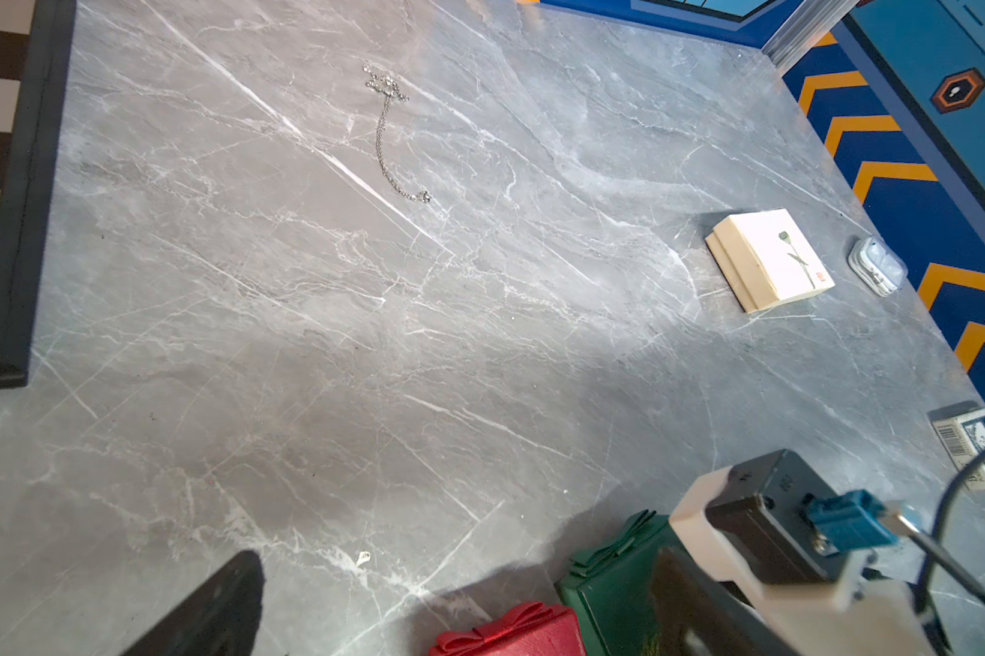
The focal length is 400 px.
How far is the beige box at column 775, row 271 from my fingertips? roughly 0.415 metres
How far apart sideways are the gripper tips and the green case at column 602, row 589, and in what direction? 0.078 metres to the right
How far forward is the green case at column 602, row 589, measured from the fingertips along where the gripper points? roughly 0.078 metres
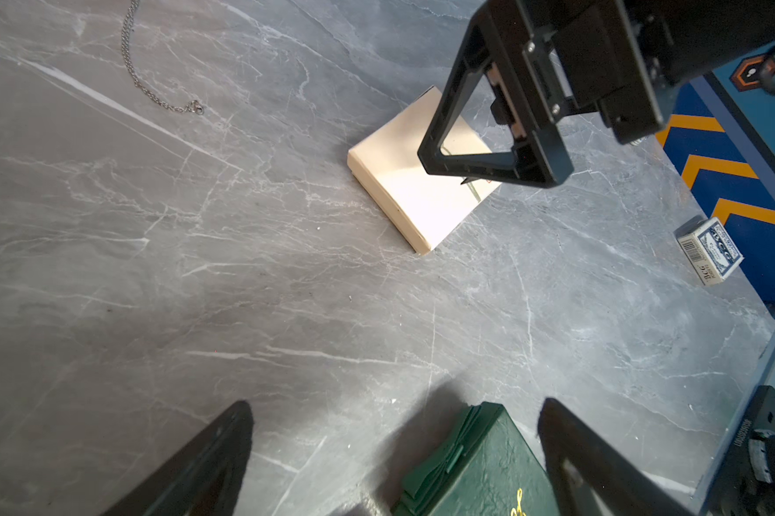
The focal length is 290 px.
How far is the beige box at column 422, row 201 from my fingertips? roughly 0.140 metres
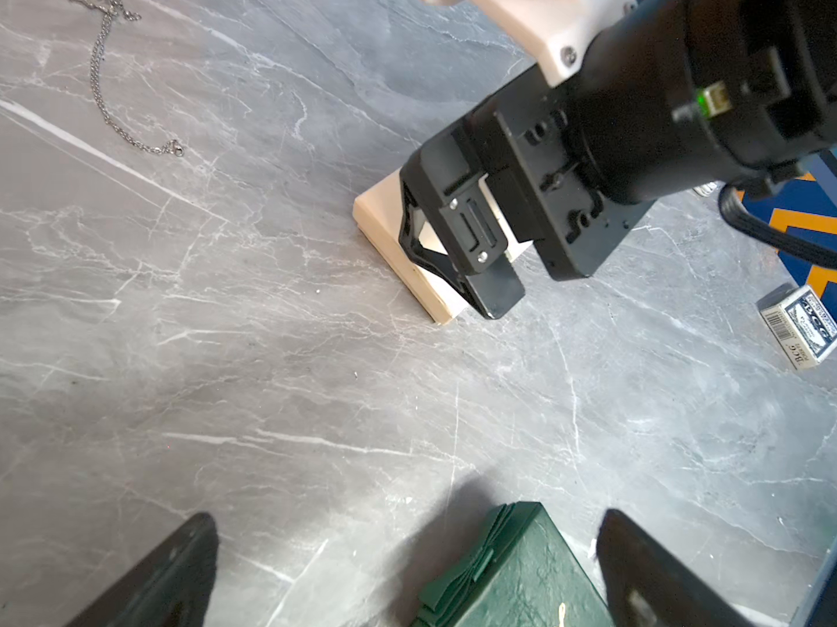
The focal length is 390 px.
How far is the green case at column 513, row 609 from my fingertips? roughly 0.120 metres
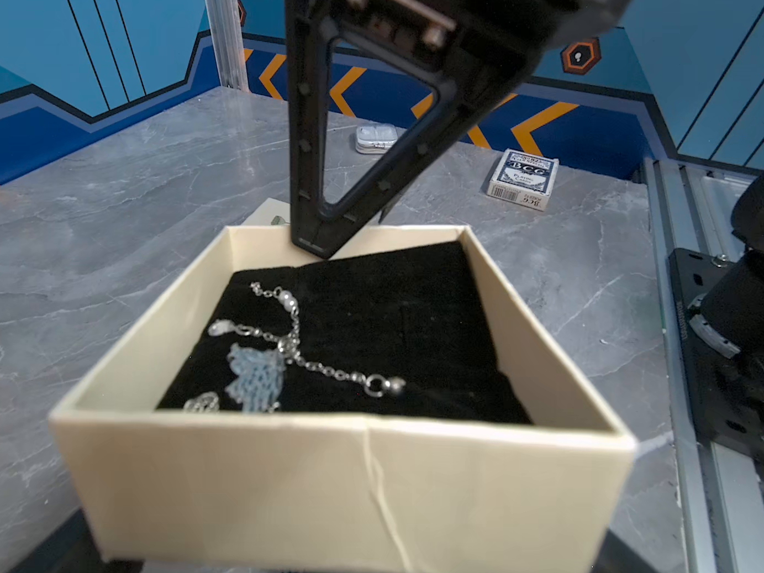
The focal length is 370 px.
How far is the black foam insert at column 390, row 309 from my fingertips? roughly 0.047 metres
